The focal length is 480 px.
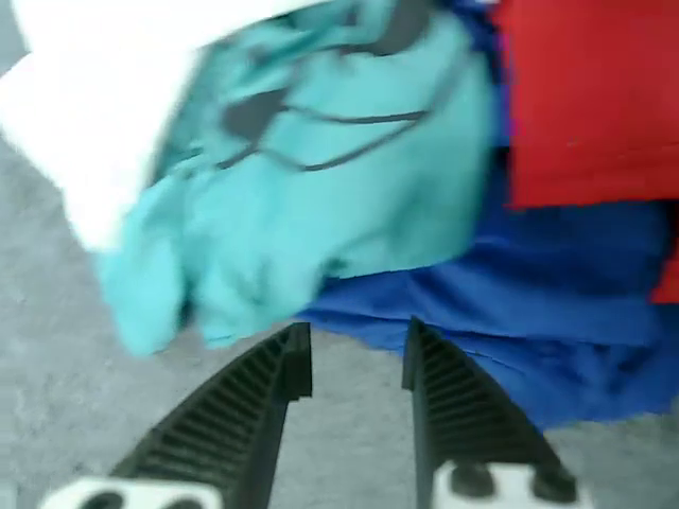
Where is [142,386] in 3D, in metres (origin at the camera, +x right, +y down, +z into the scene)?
(-0.112, 0.076, 0.277)

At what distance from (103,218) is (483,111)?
0.556 feet

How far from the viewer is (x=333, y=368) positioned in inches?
10.14

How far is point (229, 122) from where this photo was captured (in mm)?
191

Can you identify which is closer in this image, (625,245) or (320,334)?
(625,245)

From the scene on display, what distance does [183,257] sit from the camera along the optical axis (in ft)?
0.730

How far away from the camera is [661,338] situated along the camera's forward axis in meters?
0.211

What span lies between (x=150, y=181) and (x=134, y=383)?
0.128 m

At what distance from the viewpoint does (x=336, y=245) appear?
0.598 ft

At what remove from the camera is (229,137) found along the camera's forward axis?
0.642 ft

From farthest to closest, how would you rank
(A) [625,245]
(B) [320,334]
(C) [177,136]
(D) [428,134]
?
(B) [320,334]
(C) [177,136]
(A) [625,245]
(D) [428,134]

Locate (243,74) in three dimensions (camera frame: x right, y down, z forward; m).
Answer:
(-0.036, -0.069, 0.183)

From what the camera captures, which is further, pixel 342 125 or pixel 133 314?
pixel 133 314

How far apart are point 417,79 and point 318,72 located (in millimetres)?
36

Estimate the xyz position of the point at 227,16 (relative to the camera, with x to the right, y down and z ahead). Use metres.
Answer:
(-0.041, -0.089, 0.179)

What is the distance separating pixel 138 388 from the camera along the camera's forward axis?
0.912 feet

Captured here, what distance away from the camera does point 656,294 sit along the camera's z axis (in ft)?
0.602

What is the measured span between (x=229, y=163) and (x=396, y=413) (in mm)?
154

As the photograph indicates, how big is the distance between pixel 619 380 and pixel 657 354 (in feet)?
0.064

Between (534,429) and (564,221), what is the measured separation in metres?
0.132

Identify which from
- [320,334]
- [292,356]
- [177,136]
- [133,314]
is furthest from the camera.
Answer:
[320,334]

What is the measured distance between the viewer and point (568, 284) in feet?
0.650

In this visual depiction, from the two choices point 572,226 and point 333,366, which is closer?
point 572,226
